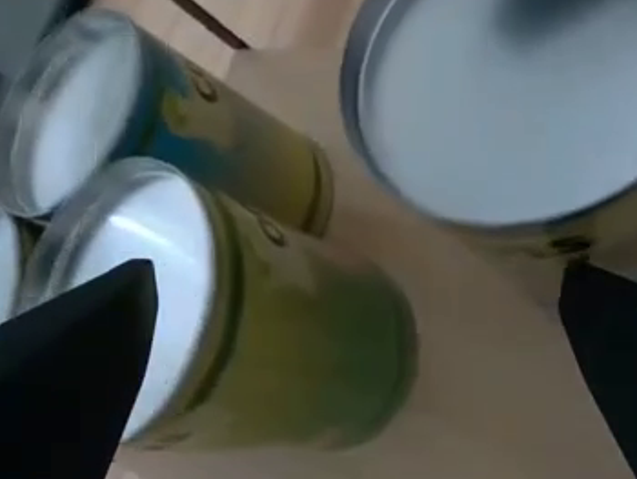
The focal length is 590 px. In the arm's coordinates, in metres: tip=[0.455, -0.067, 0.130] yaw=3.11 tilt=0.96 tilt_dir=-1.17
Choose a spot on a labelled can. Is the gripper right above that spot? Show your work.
Labelled can: pixel (283, 343)
Going straight down, the gripper lands at: (504, 374)
Offset right in the picture ≈ -0.033 m
Offset up in the picture ≈ 0.000 m
Picture right, in the arm's axes = (cos(yaw), sin(yaw)) = (cos(3.11), sin(3.11)) = (-1.000, 0.032)
Picture up, in the arm's axes = (-sin(yaw), cos(yaw)) = (-0.032, -1.000)
Move = offset right * picture right + offset up * picture up = -0.033 * (-1.000, 0.032) + 0.000 * (-0.032, -1.000) = (0.033, -0.001) m
Target = tip + move = (0.455, -0.067) + (0.033, -0.001) = (0.488, -0.068) m
Distance to move = sqrt(0.033^2 + (-0.001)^2) = 0.033 m
Lined up (within 0.02 m)? 0.033 >= 0.02, so no
